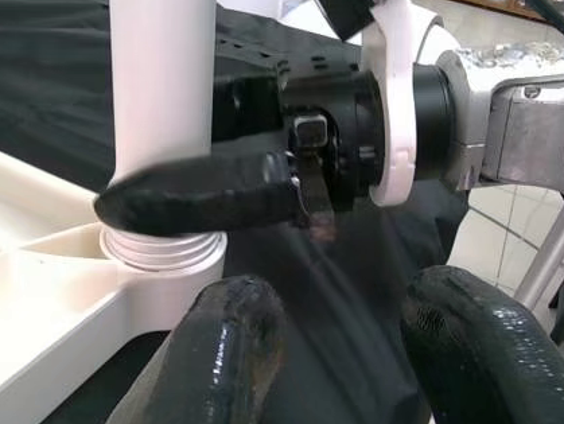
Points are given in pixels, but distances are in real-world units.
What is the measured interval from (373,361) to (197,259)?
10.2 cm

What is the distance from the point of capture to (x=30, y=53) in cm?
49.0

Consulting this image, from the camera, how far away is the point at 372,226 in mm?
345

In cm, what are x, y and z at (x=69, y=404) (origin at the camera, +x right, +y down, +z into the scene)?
(-8.2, 7.4, 20.8)

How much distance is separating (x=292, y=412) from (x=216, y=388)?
0.584 feet

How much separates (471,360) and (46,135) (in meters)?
0.357

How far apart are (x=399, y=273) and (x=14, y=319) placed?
0.656 ft

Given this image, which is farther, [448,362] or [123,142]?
[123,142]

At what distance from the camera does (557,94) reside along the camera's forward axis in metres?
0.208

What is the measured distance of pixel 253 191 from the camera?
0.200 metres

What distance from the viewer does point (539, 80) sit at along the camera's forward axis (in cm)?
21.1

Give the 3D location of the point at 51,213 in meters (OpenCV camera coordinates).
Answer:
(-0.112, 0.001, 0.270)

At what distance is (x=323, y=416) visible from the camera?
229 millimetres

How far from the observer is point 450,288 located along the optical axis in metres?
0.083

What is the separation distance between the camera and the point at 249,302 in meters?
0.087

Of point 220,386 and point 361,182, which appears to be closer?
point 220,386

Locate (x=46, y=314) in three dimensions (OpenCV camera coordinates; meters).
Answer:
(-0.097, 0.042, 0.224)

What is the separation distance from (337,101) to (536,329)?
152 millimetres

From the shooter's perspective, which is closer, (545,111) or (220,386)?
(220,386)

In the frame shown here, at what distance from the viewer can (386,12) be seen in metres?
0.192

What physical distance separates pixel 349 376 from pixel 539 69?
15.2cm
